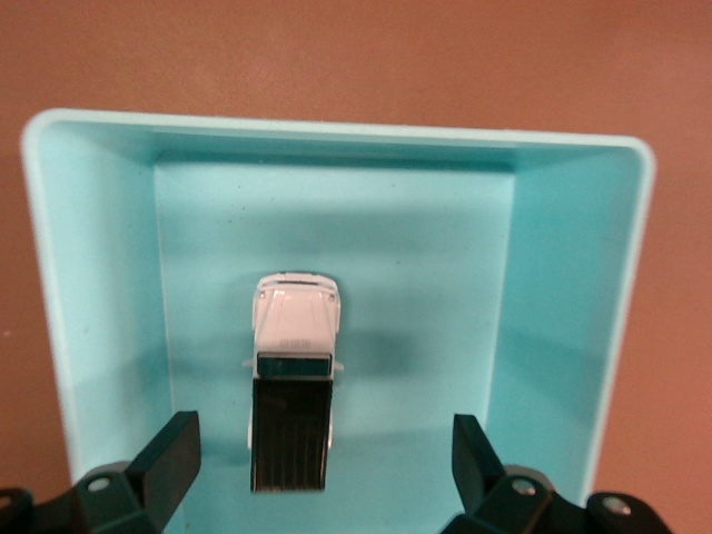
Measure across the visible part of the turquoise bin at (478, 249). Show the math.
Actual span ≈ 24.2 cm
Edge pixels: (48, 318), (620, 345)
Span in pixels = √((620 - 48)² + (345 - 318)²) = 573 px
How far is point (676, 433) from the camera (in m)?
0.342
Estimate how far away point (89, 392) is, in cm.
18.1
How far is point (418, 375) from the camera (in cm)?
29.8
